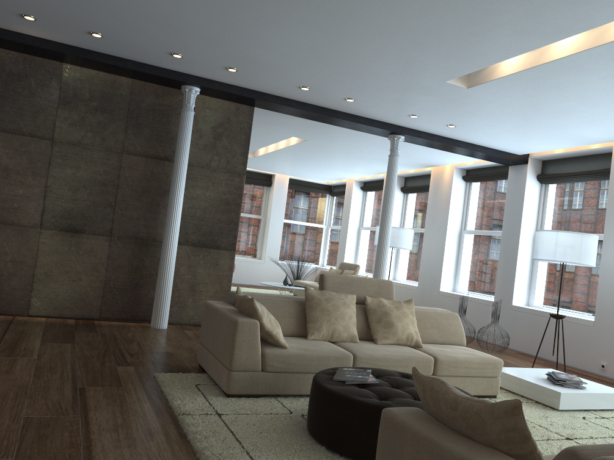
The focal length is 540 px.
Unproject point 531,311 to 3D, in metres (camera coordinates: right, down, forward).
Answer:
(3.33, 1.21, 8.03)

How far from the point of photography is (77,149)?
20.5ft

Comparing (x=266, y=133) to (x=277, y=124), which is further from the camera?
(x=266, y=133)

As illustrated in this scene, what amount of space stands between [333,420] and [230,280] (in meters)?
4.12

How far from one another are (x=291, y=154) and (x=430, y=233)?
3180 millimetres

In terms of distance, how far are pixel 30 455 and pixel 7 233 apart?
404 centimetres

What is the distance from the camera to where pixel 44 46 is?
571 centimetres

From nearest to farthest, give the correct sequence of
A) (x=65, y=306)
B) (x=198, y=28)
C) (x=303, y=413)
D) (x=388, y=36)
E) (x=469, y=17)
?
(x=303, y=413)
(x=469, y=17)
(x=388, y=36)
(x=198, y=28)
(x=65, y=306)

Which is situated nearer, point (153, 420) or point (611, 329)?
point (153, 420)

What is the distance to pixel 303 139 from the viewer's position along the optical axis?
9508mm

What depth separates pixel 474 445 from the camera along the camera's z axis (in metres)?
1.75

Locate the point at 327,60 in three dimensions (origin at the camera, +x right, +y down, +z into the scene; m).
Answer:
(0.20, -1.65, 5.27)

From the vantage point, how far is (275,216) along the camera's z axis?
570 inches

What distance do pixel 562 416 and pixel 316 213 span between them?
11.2 metres

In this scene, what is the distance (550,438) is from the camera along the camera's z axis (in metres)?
3.87

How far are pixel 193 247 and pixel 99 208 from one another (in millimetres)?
1208

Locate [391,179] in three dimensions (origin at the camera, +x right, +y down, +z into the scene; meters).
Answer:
(1.19, -0.72, 7.62)

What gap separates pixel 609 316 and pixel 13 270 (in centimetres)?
719

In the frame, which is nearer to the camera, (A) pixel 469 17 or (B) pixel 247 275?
(A) pixel 469 17

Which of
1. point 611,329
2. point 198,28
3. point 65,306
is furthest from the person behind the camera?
point 611,329

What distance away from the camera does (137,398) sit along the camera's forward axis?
12.1 ft

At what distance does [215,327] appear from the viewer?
14.2 ft

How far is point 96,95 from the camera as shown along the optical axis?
6318 millimetres
